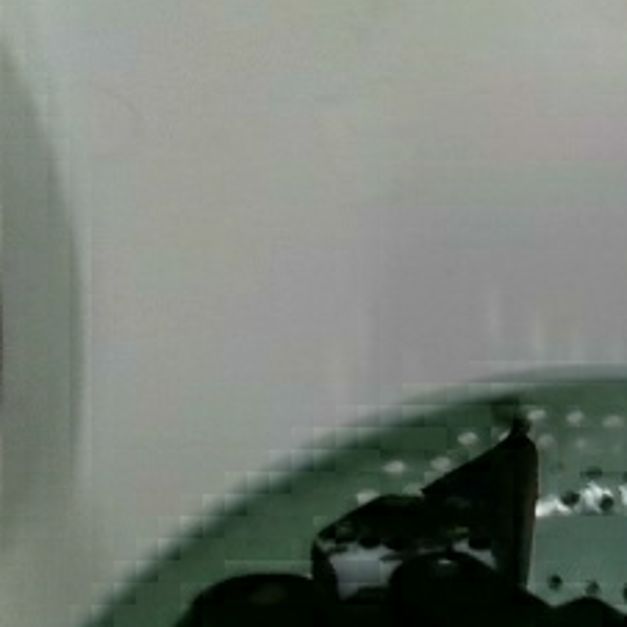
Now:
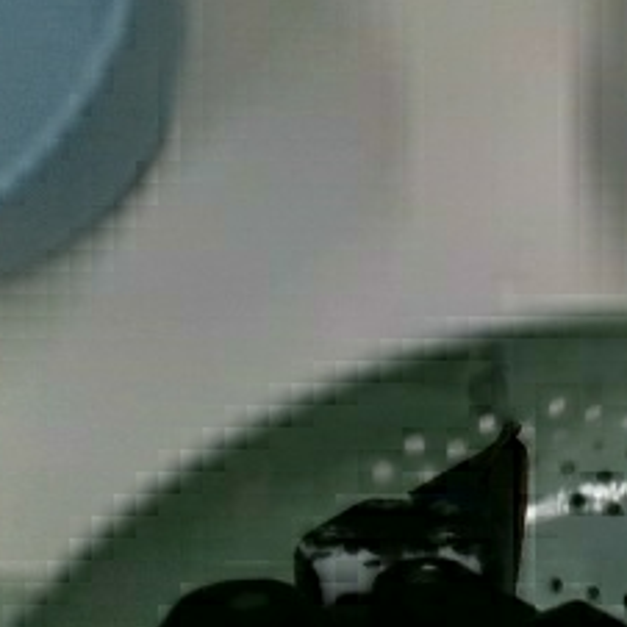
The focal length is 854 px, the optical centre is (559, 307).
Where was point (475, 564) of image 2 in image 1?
on the gripper
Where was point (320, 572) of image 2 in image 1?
on the gripper
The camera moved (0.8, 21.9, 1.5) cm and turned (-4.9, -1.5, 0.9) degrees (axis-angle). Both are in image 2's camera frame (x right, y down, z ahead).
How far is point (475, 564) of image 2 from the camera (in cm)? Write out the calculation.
Match in image 1: it moves with the camera, so can't triangulate
Depth ≈ 10.7 cm
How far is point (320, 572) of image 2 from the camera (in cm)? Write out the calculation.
Match in image 1: it moves with the camera, so can't triangulate
Depth ≈ 10.6 cm
